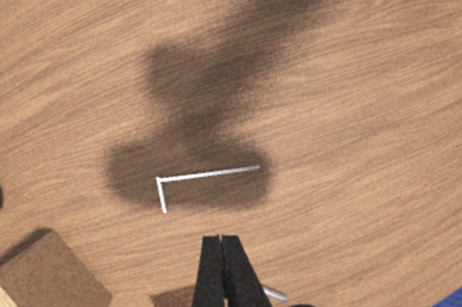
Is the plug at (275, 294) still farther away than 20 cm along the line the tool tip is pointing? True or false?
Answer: false
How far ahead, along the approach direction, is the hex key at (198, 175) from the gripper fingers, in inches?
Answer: Roughly 3.8 in.
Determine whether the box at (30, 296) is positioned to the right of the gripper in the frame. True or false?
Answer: false
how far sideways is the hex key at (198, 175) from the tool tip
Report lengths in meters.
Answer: 0.011 m left, roughly.
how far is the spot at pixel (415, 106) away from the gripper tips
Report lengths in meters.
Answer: Roughly 0.218 m.
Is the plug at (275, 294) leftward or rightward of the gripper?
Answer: Going by the photo, right.
